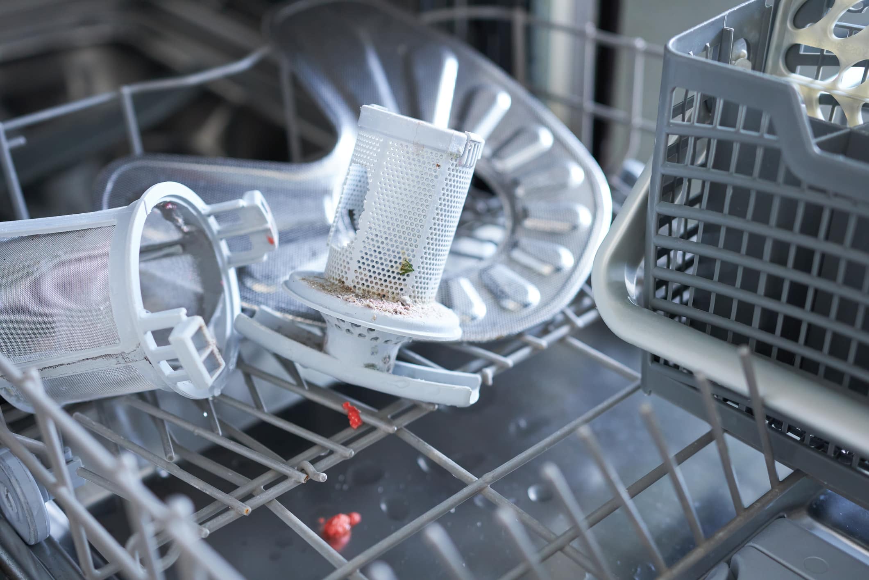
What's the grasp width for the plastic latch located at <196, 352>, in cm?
2.2 centimeters
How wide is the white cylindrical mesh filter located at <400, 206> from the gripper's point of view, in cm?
5.0 centimeters
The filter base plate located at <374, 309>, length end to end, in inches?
3.0 inches
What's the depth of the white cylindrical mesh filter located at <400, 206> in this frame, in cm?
48.4 centimeters
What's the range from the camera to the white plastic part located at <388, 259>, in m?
0.492 meters
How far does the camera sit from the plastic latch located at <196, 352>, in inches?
18.0 inches
